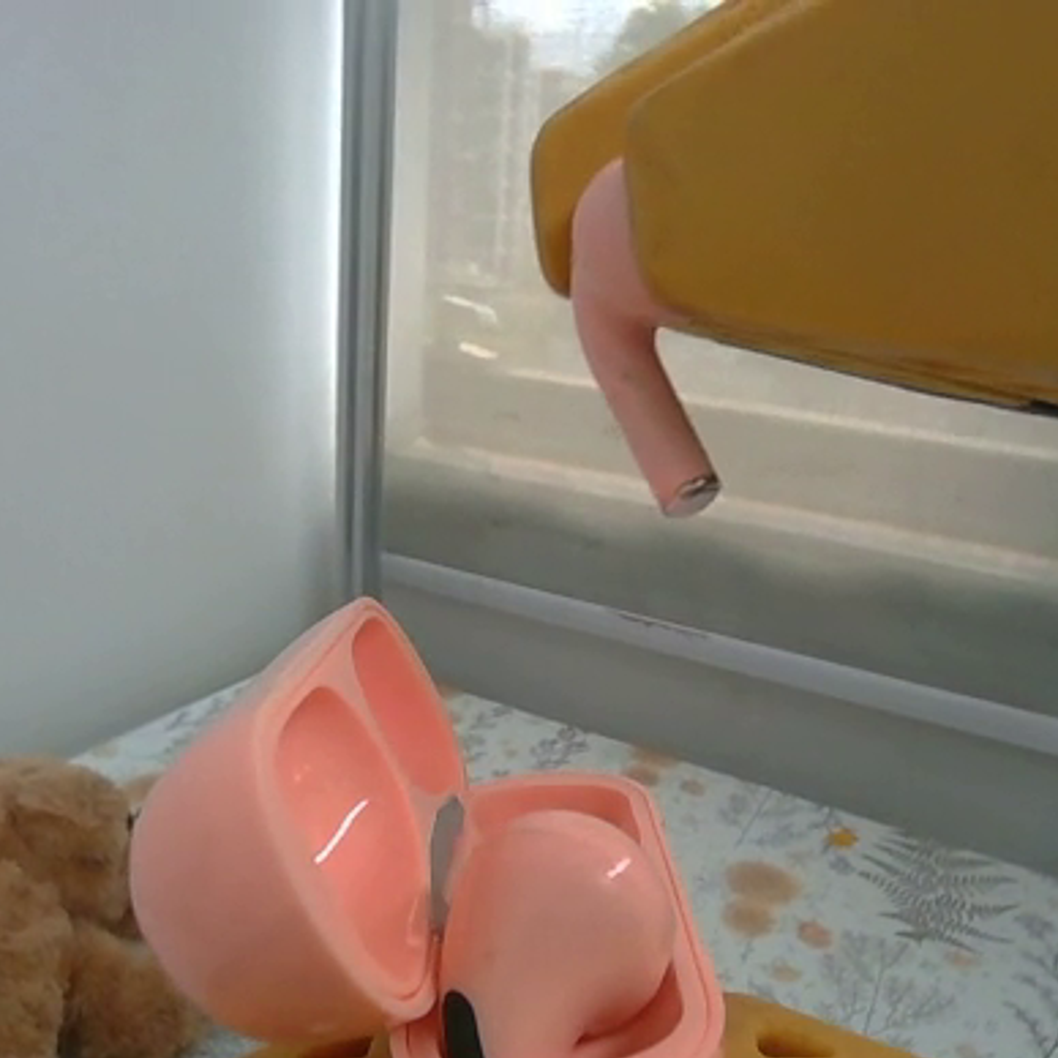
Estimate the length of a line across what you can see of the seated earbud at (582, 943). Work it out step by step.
Real size ≈ 1.5 cm
Edges: (443, 943), (672, 943)
Size in pixels = 672 - 443 = 229 px
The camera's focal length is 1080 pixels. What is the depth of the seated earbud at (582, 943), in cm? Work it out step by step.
Distance = focal length × real size / size in pixels = 1080 × 1.5 / 229 = 7.1 cm
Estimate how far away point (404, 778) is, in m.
0.088
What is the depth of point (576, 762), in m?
0.794
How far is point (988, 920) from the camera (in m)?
0.645
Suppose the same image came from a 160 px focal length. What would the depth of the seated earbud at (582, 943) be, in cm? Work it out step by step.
Distance = focal length × real size / size in pixels = 160 × 1.5 / 229 = 1.0 cm
